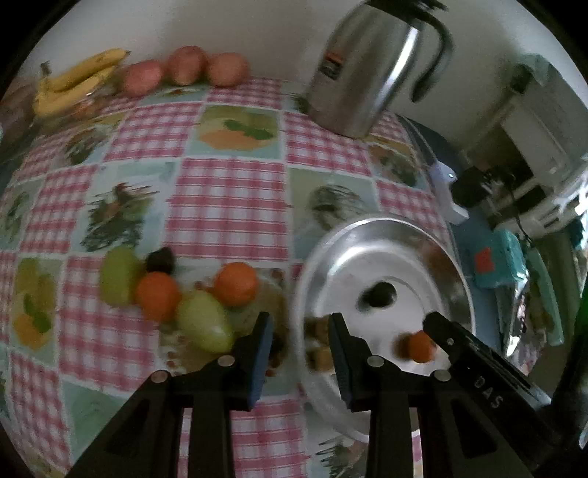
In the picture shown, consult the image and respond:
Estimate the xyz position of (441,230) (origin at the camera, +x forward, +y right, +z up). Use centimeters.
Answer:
(29.5, 22.1, 4.3)

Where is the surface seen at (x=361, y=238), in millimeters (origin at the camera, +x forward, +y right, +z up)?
(224, 65, 21)

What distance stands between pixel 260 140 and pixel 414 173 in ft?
0.829

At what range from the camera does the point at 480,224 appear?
0.356 m

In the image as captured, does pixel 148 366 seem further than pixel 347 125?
No

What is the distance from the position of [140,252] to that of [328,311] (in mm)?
185

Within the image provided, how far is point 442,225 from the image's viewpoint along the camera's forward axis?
300mm

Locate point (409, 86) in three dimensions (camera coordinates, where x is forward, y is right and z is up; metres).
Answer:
(0.340, 0.243, 0.374)

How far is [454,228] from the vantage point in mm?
310

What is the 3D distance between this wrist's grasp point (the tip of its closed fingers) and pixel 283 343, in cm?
6.7

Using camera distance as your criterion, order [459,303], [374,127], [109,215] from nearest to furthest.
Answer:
[109,215] → [459,303] → [374,127]

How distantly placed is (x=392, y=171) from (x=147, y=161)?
0.337 m

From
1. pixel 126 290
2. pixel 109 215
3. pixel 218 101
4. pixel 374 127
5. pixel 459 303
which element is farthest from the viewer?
pixel 374 127

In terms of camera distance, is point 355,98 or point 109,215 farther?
point 355,98

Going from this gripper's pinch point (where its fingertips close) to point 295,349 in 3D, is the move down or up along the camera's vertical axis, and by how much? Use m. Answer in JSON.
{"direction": "down", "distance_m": 0.031}

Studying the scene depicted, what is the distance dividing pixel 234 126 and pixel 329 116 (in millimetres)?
139

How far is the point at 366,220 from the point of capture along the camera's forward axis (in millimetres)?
212

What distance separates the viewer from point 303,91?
1.099ft

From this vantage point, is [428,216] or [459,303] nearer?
[459,303]

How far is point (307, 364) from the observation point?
0.507ft

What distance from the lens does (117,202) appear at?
18.0 centimetres

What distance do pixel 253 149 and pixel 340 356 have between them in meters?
0.246

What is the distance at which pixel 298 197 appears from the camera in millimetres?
240

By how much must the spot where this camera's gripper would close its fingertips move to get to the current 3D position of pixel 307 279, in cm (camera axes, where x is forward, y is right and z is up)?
(4.5, 0.7, 1.8)

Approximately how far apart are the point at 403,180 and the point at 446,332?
10.00 inches

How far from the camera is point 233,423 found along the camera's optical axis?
0.146 m

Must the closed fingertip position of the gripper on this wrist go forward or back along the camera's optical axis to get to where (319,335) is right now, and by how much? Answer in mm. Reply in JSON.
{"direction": "forward", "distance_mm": 50}
